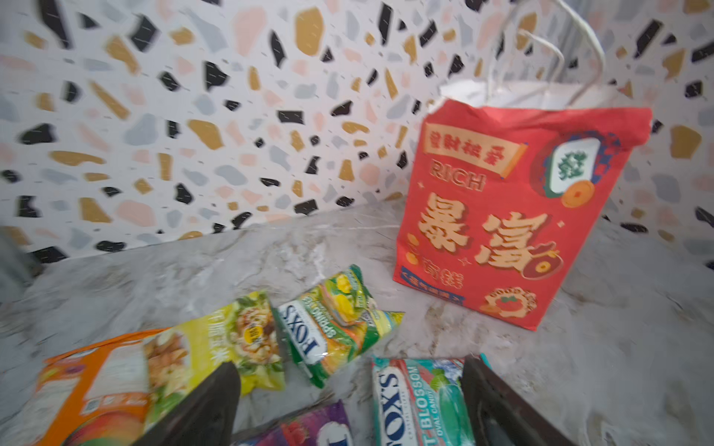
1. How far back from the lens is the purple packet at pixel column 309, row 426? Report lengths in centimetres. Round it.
roughly 24 centimetres
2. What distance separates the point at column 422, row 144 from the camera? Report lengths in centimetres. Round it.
roughly 28 centimetres
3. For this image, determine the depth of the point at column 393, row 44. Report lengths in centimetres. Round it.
roughly 50 centimetres
